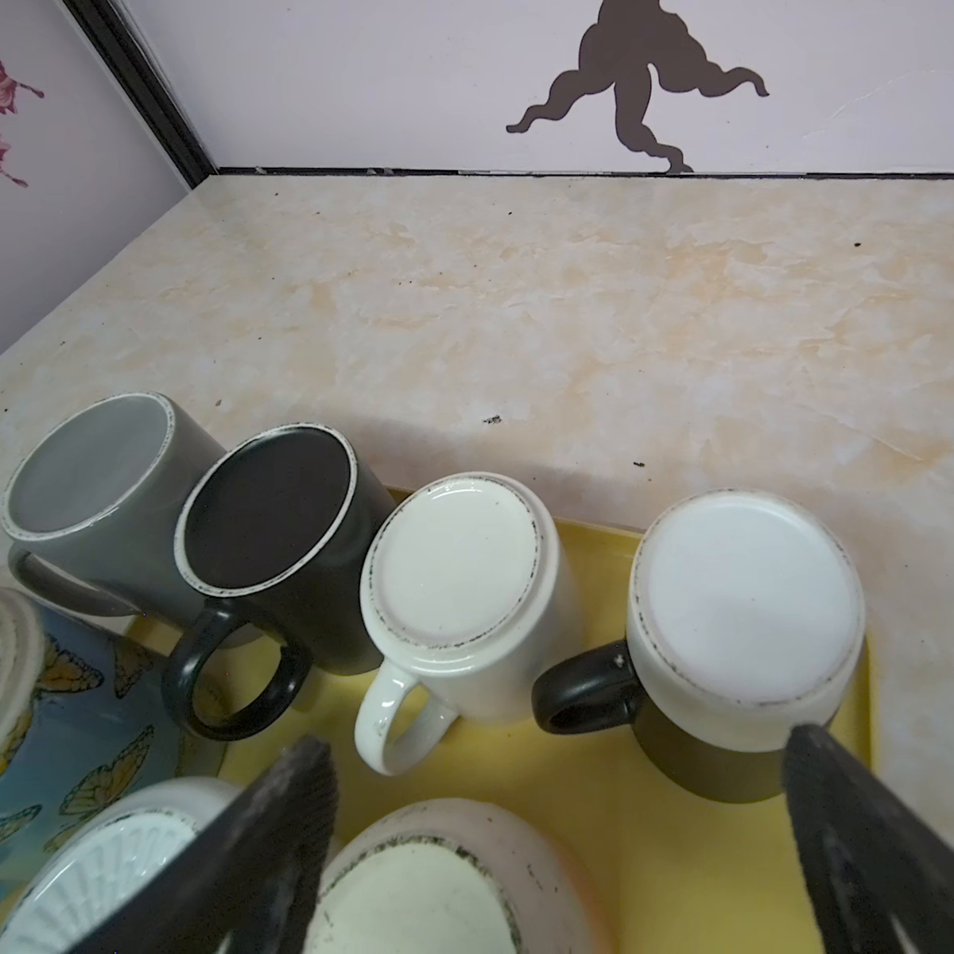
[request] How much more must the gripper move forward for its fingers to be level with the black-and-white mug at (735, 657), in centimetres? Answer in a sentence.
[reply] The remaining forward travel before the fingers are even with the black-and-white mug at (735, 657) is 4.9 cm.
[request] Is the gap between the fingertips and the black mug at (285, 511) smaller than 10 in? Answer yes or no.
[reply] yes
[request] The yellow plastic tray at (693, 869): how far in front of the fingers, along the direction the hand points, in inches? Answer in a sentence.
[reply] The approach-axis offset between the TCP and the yellow plastic tray at (693, 869) is 2.2 in.
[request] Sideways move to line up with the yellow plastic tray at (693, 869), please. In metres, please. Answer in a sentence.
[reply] Taken left-right from the claw, the yellow plastic tray at (693, 869) is located 0.055 m to the right.
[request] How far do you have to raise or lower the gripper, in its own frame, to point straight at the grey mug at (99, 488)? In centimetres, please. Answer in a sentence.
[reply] The up/down offset of the grey mug at (99, 488) from the tool axis, in the gripper's frame, is 2.8 cm down.
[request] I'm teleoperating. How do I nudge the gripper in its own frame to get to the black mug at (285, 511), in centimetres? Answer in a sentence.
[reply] In the end effector's own frame, reaching the black mug at (285, 511) takes a move of 11.0 cm to the left, 3.2 cm down and 12.7 cm forward.
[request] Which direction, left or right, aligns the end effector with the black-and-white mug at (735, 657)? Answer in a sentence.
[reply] To center on the black-and-white mug at (735, 657), the arm must translate right.
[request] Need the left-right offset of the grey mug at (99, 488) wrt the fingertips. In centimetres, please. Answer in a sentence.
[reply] The TCP must translate sideways to align with the grey mug at (99, 488), by 19.3 cm to the left.
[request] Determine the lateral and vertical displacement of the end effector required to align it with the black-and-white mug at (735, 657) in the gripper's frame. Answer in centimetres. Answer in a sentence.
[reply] To line the gripper up with the black-and-white mug at (735, 657) in its own frame, it should move 5.2 cm to the right and 2.9 cm down.
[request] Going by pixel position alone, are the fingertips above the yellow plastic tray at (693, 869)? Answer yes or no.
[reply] Yes.
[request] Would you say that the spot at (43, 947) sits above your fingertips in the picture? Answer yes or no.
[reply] No.
